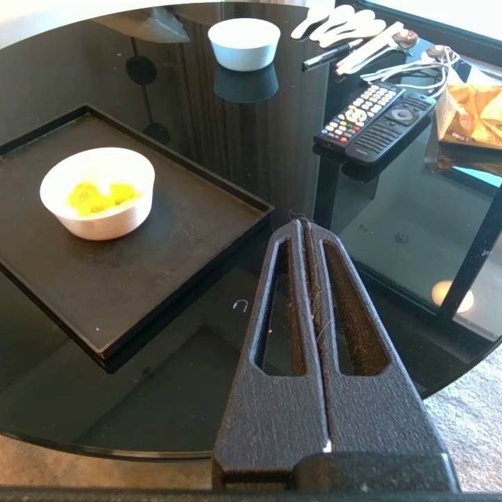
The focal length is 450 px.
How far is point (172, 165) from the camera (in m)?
0.577
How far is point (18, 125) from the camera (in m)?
0.647
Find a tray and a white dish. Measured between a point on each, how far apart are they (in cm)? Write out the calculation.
Tray: pixel (101, 284), depth ≈ 44.6 cm
White dish: pixel (101, 166), depth ≈ 52.5 cm
Gap across the image ≈ 13.7 cm
Depth gap = 52.5 - 44.6 = 7.9 cm
Straight-line distance = √(gap across the image² + depth gap²) = √(13.7² + 7.9²) = 15.8 cm
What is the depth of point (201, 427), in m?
0.359
